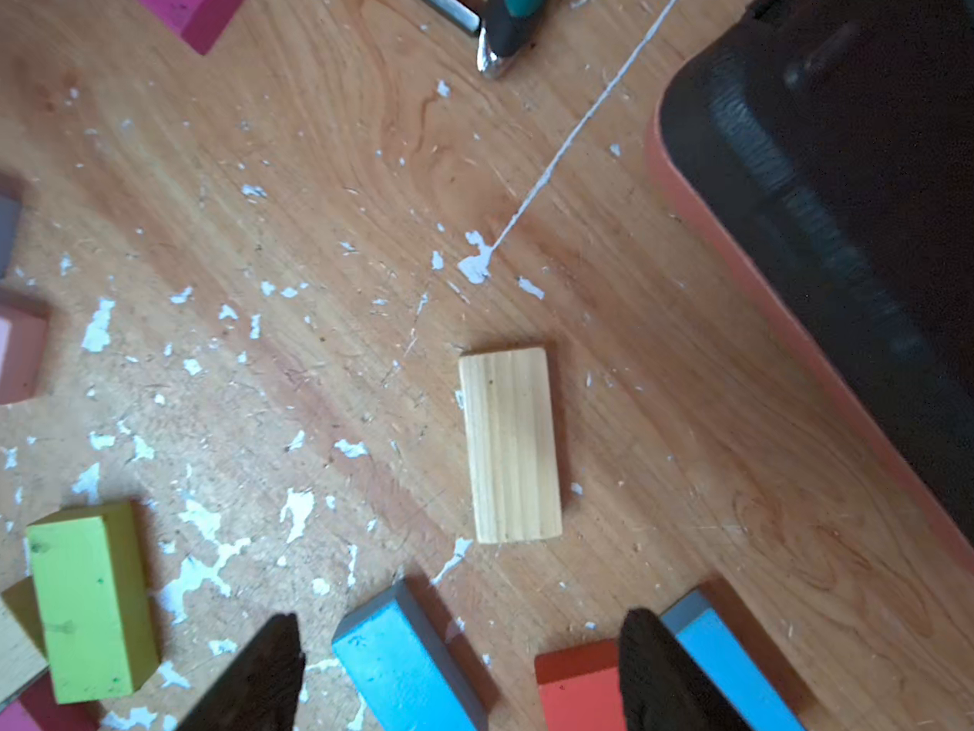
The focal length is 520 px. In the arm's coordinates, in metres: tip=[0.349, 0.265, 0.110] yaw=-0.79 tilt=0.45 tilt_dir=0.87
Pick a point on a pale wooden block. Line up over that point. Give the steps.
Pale wooden block: at (507, 446)
Where the gripper would land: (476, 502)
Gap right in the picture ≈ 0.011 m
Gap up in the picture ≈ 0.018 m
Picture right, in the arm's axes = (cos(yaw), sin(yaw)) = (cos(-0.79), sin(-0.79)) = (0.704, -0.710)
Picture up, in the arm's axes = (-sin(yaw), cos(yaw)) = (0.710, 0.704)
Move = gap right × picture right + gap up × picture up = 0.011 × (0.704, -0.710) + 0.018 × (0.710, 0.704) = (0.021, 0.005) m
New position = tip + move = (0.349, 0.265) + (0.021, 0.005) = (0.370, 0.270) m
Distance to move = √(0.021² + 0.005²) = 0.022 m
Lined up to begin with (within 0.02 m)? 0.022 ≥ 0.02, so no
